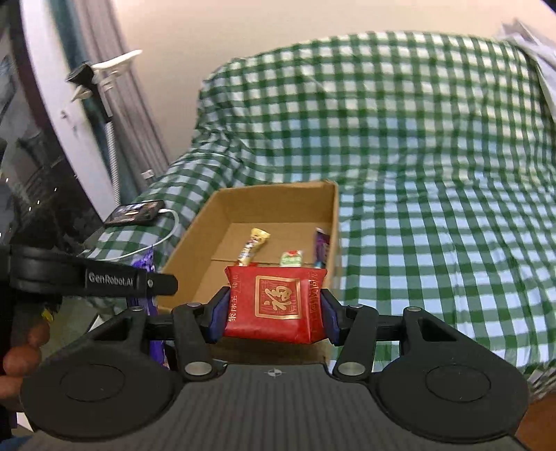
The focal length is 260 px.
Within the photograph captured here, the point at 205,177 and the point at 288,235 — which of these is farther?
the point at 205,177

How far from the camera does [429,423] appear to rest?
0.110ft

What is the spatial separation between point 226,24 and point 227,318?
3.282ft

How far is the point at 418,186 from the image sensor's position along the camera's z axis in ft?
2.048

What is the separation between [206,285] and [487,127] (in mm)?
894

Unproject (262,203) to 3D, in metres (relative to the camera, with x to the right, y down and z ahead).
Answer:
(-0.028, -0.065, 0.591)

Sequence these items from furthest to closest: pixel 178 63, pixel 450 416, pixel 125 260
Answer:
pixel 178 63 > pixel 125 260 > pixel 450 416

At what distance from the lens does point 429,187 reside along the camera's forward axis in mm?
610

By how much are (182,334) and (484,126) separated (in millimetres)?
888

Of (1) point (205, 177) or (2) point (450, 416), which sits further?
(1) point (205, 177)

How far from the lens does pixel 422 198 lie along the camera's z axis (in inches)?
23.07

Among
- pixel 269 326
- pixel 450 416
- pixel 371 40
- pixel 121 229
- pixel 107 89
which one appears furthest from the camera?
pixel 107 89

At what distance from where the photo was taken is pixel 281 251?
534 millimetres

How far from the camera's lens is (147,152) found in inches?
39.92

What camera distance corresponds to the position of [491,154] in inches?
22.31

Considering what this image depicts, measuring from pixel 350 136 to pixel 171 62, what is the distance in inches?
31.36

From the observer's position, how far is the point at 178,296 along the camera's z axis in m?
0.438

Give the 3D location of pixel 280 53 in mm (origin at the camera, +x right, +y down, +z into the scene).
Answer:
(15, -547, 662)

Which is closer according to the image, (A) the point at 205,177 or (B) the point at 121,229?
(B) the point at 121,229

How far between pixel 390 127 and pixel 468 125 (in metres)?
0.262

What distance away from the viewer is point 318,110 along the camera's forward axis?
70.8 centimetres

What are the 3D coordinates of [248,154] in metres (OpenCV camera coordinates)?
(-0.085, -0.246, 0.803)

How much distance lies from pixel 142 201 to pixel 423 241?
25.51 inches
